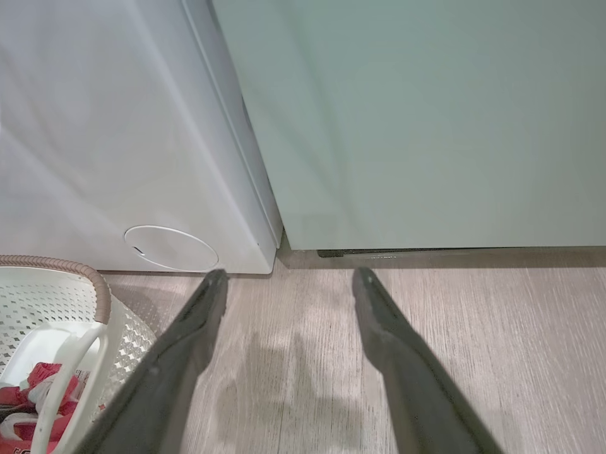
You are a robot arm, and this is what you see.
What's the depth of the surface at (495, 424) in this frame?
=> 30.6 centimeters or so.
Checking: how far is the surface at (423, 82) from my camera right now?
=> It's roughly 17.5 centimeters from the lens.
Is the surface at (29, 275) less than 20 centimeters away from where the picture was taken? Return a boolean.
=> False
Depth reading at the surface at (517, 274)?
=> The camera is 39.1 centimeters from the surface at (517, 274).
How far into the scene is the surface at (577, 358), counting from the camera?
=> It's roughly 32.9 centimeters from the lens.
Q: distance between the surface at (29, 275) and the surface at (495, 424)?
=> The distance is about 52.7 centimeters.
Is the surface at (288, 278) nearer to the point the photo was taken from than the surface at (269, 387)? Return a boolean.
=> False
